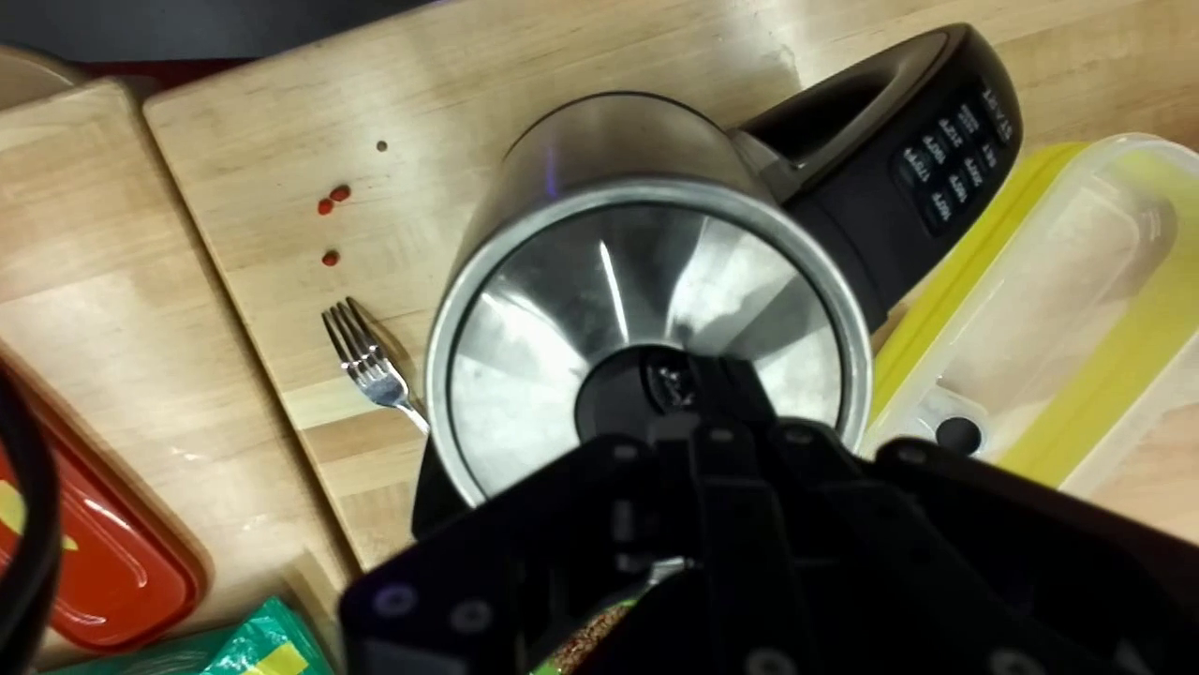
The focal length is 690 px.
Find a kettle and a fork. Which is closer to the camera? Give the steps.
Kettle: at (676, 237), depth ≈ 16.3 cm
Fork: at (368, 367), depth ≈ 40.3 cm
Depths: 16.3 < 40.3
Closer to the camera: kettle
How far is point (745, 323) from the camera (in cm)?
16.9
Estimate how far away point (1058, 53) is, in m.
0.352
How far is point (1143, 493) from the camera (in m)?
0.443
